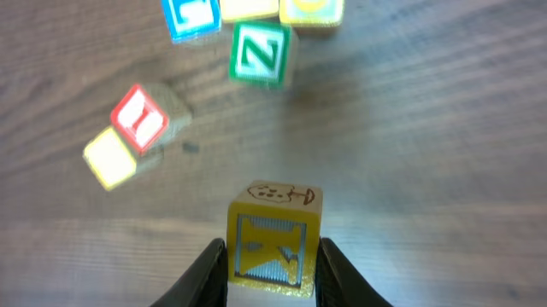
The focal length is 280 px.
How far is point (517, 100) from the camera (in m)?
0.15
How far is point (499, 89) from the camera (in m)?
0.15
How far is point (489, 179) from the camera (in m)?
0.16
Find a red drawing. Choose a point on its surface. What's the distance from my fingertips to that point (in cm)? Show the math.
Where the fingertips would meet: pixel (270, 254), depth ≈ 9.5 cm
Red drawing: pixel (139, 119), depth ≈ 16.3 cm
Forward = object depth − fingertip depth = 16.3 − 9.5 = 6.8 cm
Right of the fingertips ≈ -7.7 cm
Down from the fingertips ≈ -5.4 cm
Total distance = √(forward² + right² + down²) = √(6.8² + (-7.7)² + (-5.4)²) = 11.6 cm
